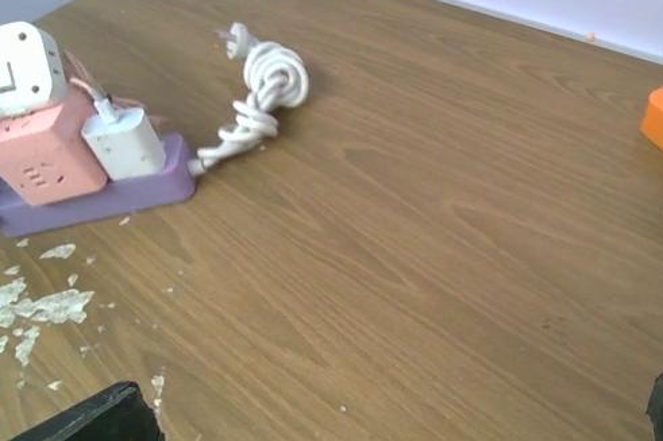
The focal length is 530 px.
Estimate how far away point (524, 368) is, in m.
0.296
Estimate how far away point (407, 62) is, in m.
0.499
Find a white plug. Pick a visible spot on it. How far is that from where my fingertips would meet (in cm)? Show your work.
Where the fingertips would meet: at (404, 410), depth ≈ 9.6 cm
White plug: at (16, 77), depth ≈ 35.0 cm
Ahead = object depth - fingertip depth = 35.0 - 9.6 = 25.4 cm
Right of the fingertips ≈ -25.8 cm
Down from the fingertips ≈ -13.4 cm
Distance = √(ahead² + right² + down²) = √(25.4² + (-25.8)² + (-13.4)²) = 38.6 cm
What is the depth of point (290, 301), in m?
0.346
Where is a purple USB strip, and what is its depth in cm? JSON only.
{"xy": [173, 185], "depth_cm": 41.0}
